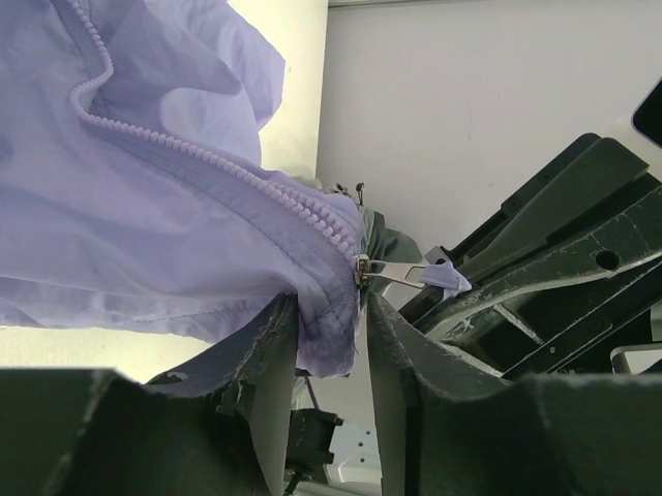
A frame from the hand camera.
Check whether the end effector's approach axis comes within 0.8 centimetres of the slider located at (x=362, y=271).
Answer:
No.
What distance separates the slider located at (x=362, y=271) from the camera?
Answer:
13.7 centimetres or so.
